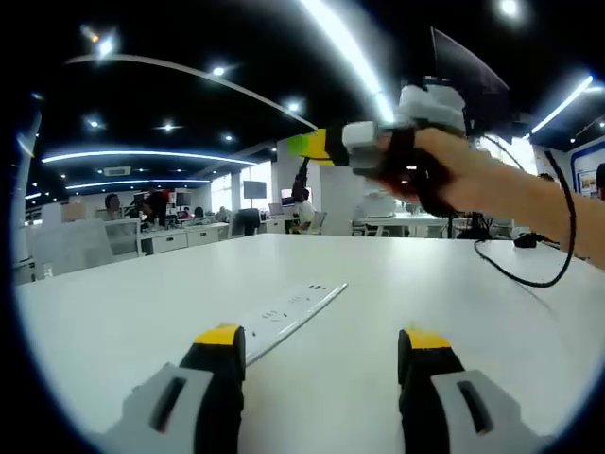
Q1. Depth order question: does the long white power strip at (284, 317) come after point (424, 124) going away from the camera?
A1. yes

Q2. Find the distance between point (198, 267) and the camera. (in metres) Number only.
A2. 0.383

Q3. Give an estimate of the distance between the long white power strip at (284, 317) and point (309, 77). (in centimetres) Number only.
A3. 316.8

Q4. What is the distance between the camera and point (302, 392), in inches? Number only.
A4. 3.8

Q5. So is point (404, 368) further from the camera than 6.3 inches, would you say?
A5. no

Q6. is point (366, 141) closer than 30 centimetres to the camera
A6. yes

